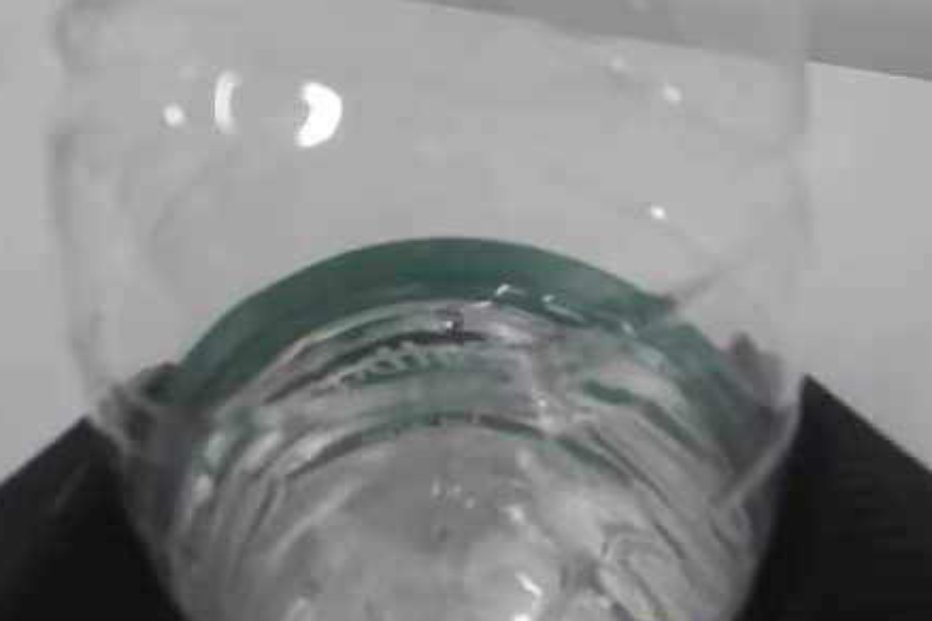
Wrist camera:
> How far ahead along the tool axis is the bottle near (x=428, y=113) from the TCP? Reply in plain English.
19.7cm from the fingertips.
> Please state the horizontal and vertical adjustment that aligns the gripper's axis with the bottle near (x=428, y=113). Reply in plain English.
You'd move 0.5cm to the left and 3.4cm down.
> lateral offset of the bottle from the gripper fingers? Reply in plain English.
Approximately 0.5cm to the left.
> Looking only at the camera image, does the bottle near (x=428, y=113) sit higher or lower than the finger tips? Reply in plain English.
In the camera image, the bottle near (x=428, y=113) appears higher than the finger tips.
